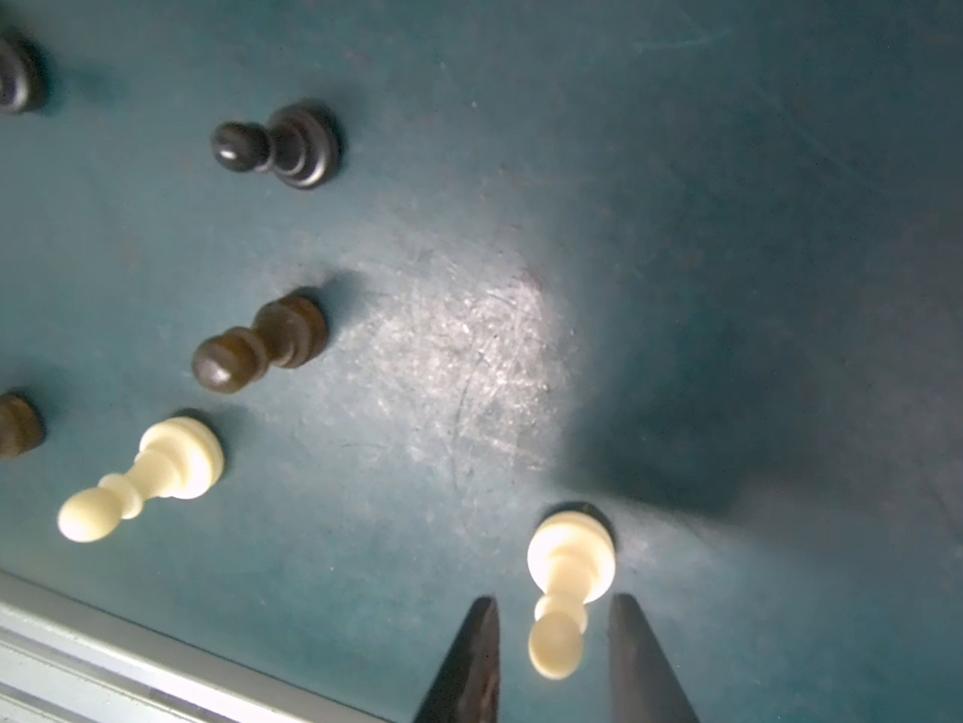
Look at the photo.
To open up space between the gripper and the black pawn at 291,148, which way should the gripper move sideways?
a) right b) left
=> a
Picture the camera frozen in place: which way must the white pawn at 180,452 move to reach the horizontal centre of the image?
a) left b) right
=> b
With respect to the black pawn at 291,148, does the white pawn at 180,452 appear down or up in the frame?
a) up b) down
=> b
